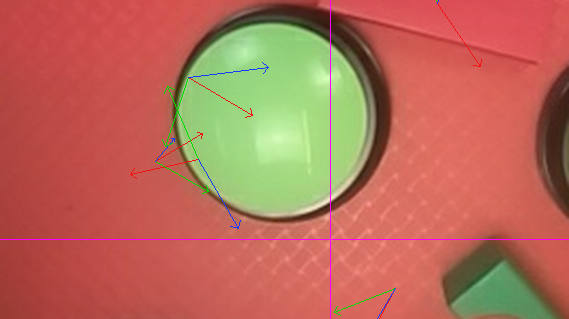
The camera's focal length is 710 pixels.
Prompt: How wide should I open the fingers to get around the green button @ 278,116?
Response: 75 mm

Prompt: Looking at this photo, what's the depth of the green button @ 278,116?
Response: 263 mm

